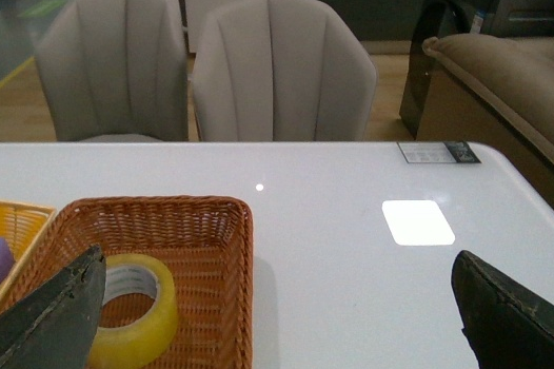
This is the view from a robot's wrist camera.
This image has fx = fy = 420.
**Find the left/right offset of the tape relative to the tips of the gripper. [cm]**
left by 11.9 cm

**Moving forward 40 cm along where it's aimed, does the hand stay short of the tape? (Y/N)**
N

